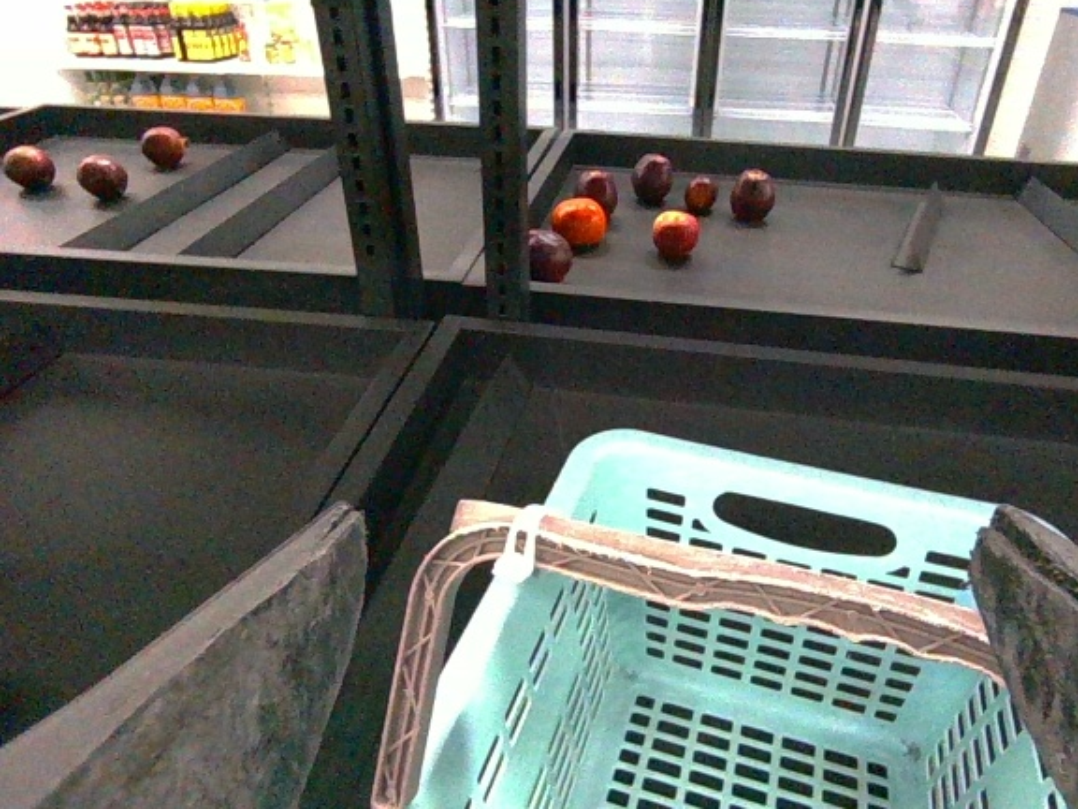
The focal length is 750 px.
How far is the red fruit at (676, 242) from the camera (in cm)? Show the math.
Real size ≈ 8.0 cm
Edges: (676, 210), (676, 261)
Size in pixels = 261 - 210 = 51 px
Depth = focal length * real size / size in pixels = 750 * 8.0 / 51 = 117.6 cm
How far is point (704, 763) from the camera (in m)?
0.492
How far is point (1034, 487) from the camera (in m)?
0.728
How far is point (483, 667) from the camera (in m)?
0.331
